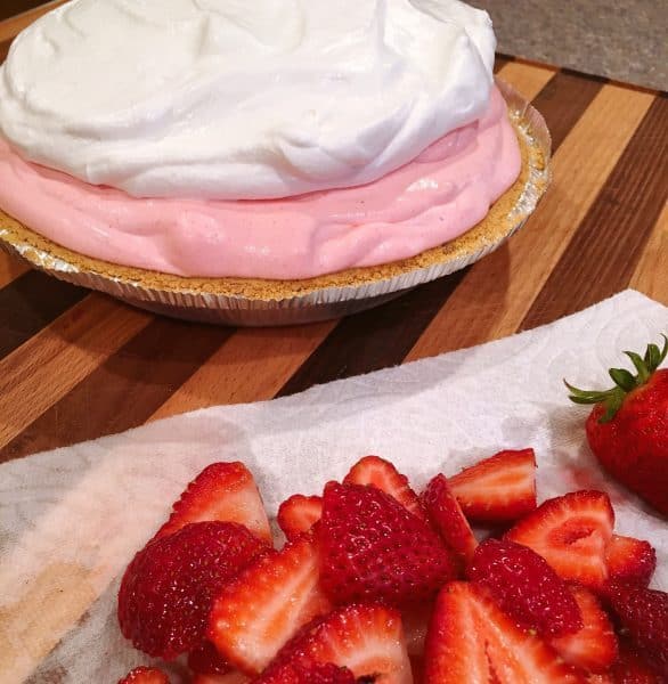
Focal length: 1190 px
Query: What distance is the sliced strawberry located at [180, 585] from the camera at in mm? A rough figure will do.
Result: Roughly 337 millimeters
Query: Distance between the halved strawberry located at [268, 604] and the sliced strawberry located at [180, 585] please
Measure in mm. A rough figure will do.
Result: Roughly 26 millimeters
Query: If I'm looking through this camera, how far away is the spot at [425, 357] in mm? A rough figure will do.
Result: Roughly 448 millimeters
